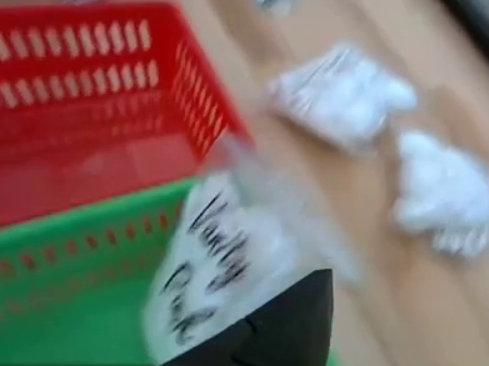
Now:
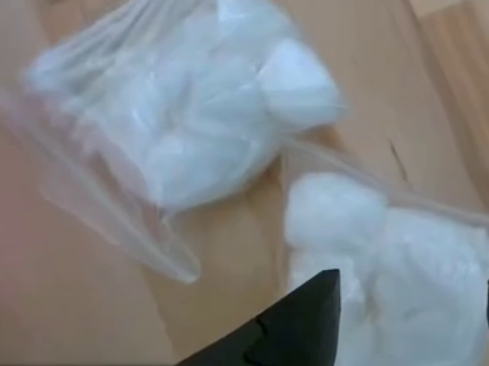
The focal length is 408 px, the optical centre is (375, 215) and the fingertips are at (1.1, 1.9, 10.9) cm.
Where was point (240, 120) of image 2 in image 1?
[380, 103]
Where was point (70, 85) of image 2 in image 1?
[307, 83]
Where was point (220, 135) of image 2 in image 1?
[374, 107]
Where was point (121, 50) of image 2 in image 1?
[330, 71]
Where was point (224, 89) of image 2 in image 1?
[374, 91]
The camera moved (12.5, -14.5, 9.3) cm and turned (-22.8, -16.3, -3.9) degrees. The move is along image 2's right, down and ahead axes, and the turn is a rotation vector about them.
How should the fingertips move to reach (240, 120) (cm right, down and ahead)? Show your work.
Same point in image 1: (380, 103)
Lens distortion: small
Without the rotation = (380, 103) rotated by (22.8, 16.3, 3.9) degrees = (534, -115)
Shift in x = 534 - 240 = 294 px
Pixels from centre = 534 - 375 = 159 px
Depth = (focal length × move right - pixels from centre × move ahead) / shift = (408 × 12.5 - 159 × 9.3) / 294 = (5100 - 1478.7) / 294 = 3621.3 / 294 = 12.3 cm
Right of the camera = (x - centre x) × depth / focal length = (240 - 375) × 12.3 / 408 = -4.1 cm
Down from the camera = (y - centre y) × depth / focal length = (120 - 215) × 12.3 / 408 = -2.9 cm
Offset = (right, down, depth) - fingertips = (-4.1, -2.9, 12.3) - (1.1, 1.9, 10.9) = (-5.2, -4.8, 1.4) cm
Between the fingers? no
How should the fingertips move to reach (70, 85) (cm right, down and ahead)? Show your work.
Same point in image 1: (307, 83)
Lens distortion: small
Without the rotation = (307, 83) rotated by (22.8, 16.3, 3.9) degrees = (441, -137)
Shift in x = 441 - 70 = 371 px
Pixels from centre = 441 - 375 = 66 px
Depth = (focal length × move right - pixels from centre × move ahead) / shift = (408 × 12.5 - 66 × 9.3) / 371 = (5100 - 613.8) / 371 = 4486.2 / 371 = 12.1 cm
Right of the camera ≈ -9.2 cm
Down from the camera ≈ -3.9 cm
Offset = (right, down, depth) - fingertips = (-9.2, -3.9, 12.1) - (1.1, 1.9, 10.9) = (-10.3, -5.8, 1.2) cm
Between the fingers? no
